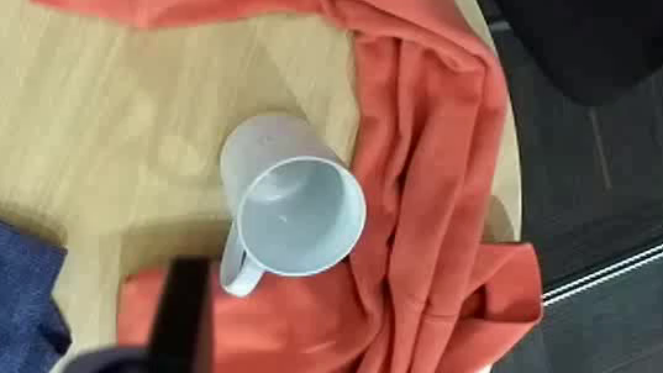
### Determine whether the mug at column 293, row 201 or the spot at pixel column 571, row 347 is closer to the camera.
The mug at column 293, row 201

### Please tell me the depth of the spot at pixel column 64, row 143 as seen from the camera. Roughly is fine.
70 centimetres

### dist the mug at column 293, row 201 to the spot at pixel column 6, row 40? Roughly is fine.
25 centimetres

